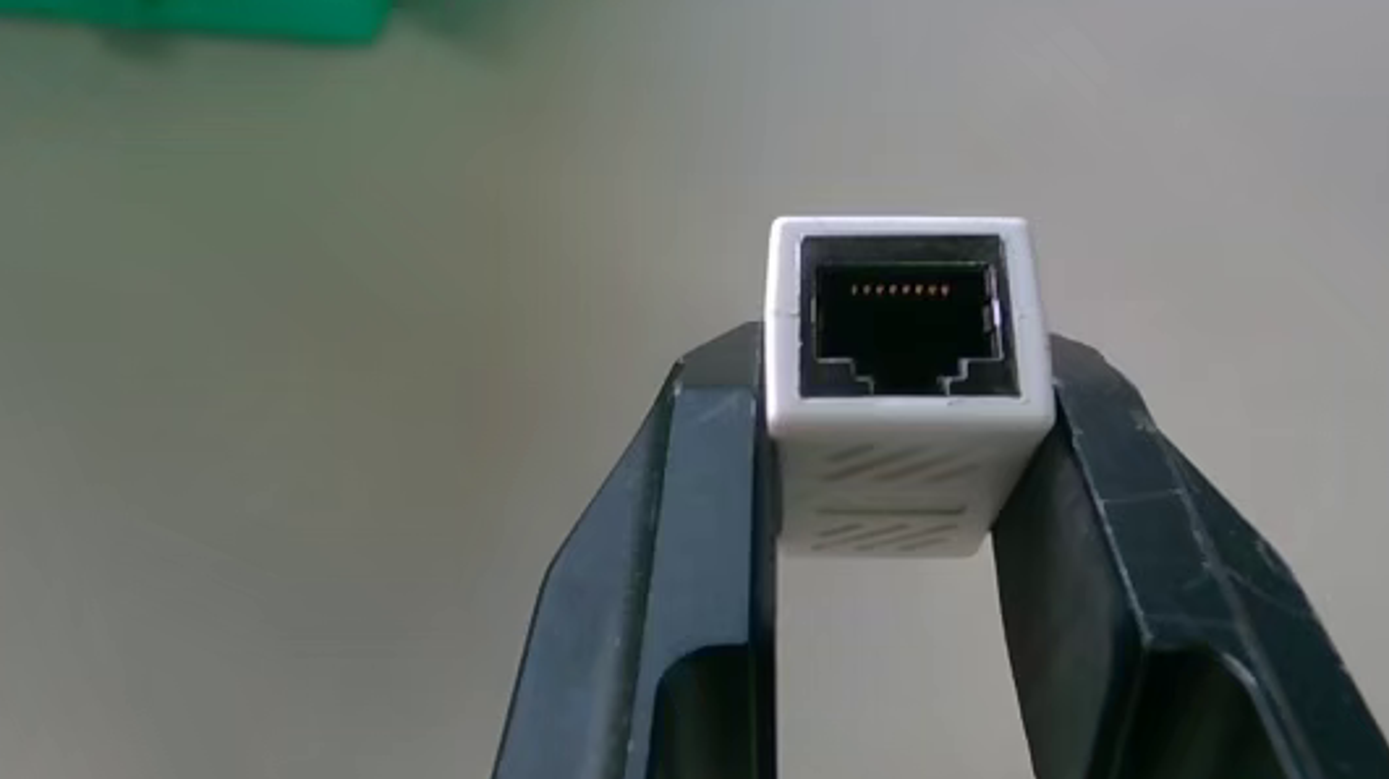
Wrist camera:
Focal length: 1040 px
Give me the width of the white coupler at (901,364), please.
0.8 inches

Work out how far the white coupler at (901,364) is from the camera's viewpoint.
3.1 inches

